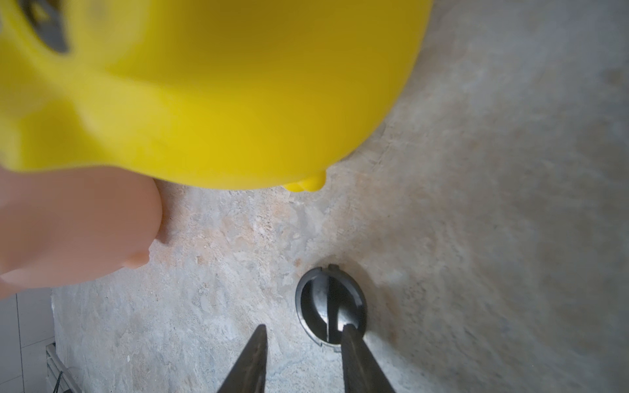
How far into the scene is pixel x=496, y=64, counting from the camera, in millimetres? 75mm
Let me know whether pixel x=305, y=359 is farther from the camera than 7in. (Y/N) N
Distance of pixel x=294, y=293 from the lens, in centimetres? 12.4cm
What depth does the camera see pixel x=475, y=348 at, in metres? 0.081m
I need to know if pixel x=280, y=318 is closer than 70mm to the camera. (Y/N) N
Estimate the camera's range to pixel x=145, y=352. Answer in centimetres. 23.7cm
